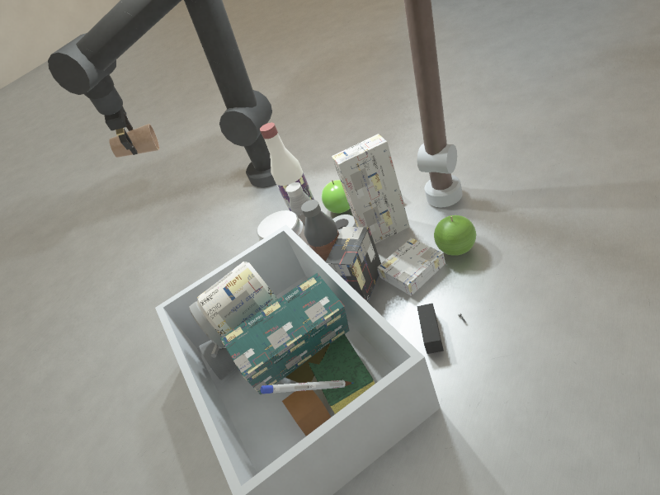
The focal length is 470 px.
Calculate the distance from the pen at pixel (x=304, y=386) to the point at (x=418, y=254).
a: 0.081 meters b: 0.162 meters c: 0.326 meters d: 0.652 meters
c: 0.326 meters
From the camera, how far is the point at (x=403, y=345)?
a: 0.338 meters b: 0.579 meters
b: 0.579 meters
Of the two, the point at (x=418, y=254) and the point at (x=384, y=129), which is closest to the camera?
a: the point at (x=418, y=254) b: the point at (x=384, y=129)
a: the point at (x=418, y=254)
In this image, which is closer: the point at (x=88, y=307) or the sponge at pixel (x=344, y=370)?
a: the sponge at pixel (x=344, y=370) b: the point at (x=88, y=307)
a: the sponge at pixel (x=344, y=370)
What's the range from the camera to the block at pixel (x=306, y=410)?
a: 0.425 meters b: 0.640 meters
b: 0.640 meters
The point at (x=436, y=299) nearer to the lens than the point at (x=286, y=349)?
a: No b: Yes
a: No
